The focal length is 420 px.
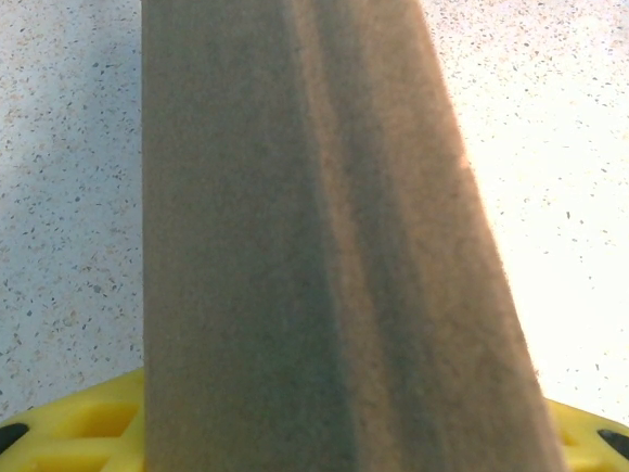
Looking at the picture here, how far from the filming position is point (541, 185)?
0.944 feet

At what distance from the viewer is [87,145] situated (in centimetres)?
27.9

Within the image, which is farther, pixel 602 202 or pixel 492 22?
pixel 492 22

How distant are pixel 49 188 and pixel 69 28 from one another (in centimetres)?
13.9

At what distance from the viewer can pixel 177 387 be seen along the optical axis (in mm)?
55

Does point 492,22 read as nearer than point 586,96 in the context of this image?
No

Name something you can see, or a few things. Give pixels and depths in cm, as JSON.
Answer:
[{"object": "cardboard", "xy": [316, 240], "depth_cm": 5.2}]

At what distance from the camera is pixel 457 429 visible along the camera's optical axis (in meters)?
0.05

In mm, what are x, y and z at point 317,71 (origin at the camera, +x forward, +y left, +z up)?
(60, 0, 23)

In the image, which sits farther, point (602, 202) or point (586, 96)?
point (586, 96)

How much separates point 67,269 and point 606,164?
1.190ft

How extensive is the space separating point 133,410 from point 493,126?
30.3 centimetres

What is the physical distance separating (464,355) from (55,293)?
0.848 feet

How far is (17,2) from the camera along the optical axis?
32.1cm

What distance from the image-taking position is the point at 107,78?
0.30 metres

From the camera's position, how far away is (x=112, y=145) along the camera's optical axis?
0.28 m

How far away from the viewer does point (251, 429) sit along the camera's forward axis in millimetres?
50

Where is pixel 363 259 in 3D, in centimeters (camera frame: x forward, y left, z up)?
(5.2, -0.6, -0.3)
